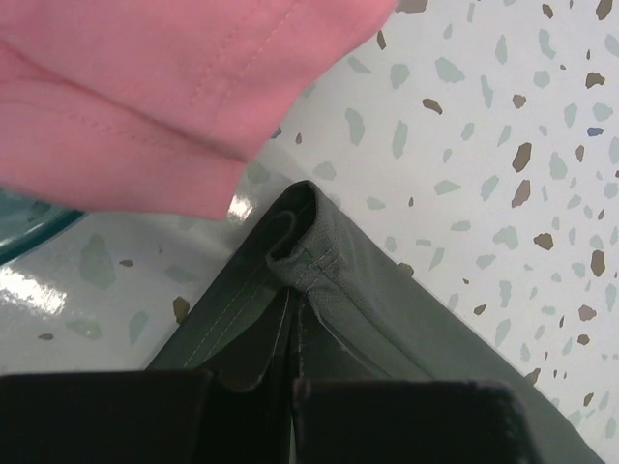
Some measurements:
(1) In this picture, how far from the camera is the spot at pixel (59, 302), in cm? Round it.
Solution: approx. 15 cm
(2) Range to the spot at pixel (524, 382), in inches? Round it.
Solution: approx. 10 in
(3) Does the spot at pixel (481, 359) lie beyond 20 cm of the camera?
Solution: yep
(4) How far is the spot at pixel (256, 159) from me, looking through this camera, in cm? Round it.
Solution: approx. 17 cm
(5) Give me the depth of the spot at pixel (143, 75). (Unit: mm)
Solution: approx. 71 mm
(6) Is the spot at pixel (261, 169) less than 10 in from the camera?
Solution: yep
